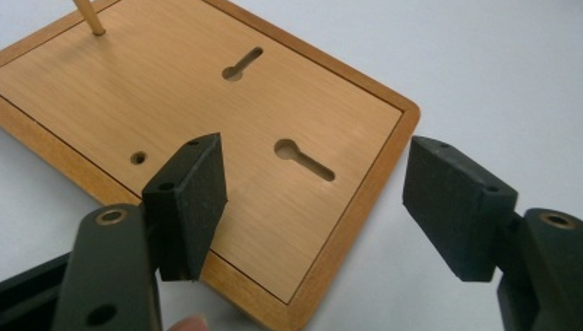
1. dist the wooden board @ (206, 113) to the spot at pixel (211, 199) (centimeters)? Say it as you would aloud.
Six centimetres.
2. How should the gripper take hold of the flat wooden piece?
Grip it firmly by its edge.
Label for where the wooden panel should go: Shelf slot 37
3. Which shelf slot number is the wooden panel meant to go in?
Slot 37
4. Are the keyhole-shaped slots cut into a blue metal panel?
No, the panel they are cut into is light brown and looks like wood.
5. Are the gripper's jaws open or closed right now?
The gripper is open, with a wide gap between its two black jaws.
